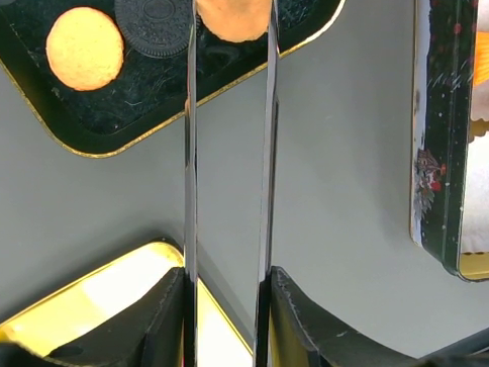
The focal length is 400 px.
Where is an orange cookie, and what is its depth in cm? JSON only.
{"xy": [83, 40], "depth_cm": 21.3}
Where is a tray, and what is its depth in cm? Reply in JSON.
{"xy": [99, 123], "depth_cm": 23.8}
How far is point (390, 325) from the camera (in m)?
0.298
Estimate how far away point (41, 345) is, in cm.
29.8
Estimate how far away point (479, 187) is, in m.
0.250
